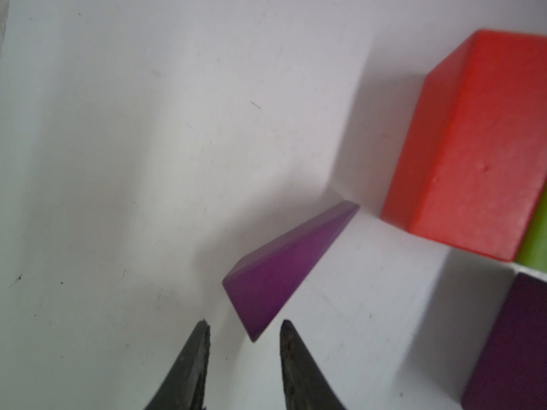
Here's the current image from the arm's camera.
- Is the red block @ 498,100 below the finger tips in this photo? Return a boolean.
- False.
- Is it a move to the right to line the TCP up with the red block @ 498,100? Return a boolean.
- true
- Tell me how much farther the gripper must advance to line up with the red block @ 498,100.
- I'd say 9 millimetres.
